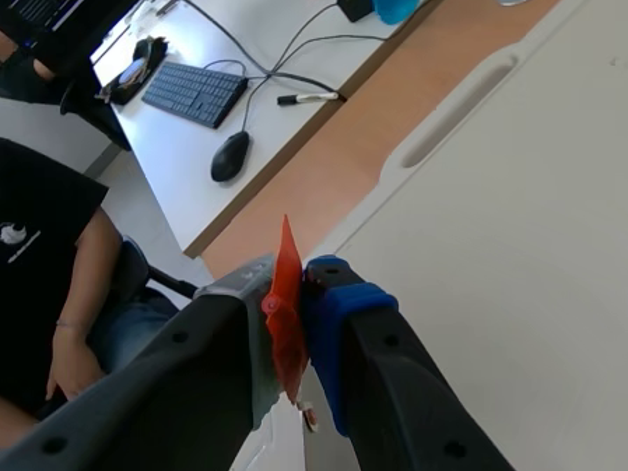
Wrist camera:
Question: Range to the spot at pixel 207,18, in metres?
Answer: Somewhere near 1.288 metres.

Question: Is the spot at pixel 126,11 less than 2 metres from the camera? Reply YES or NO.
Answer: YES

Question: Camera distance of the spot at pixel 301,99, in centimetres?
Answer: It's about 90.8 centimetres away.

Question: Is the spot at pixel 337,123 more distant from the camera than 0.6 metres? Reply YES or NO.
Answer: YES

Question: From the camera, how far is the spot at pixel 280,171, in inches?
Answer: Approximately 33.8 inches.

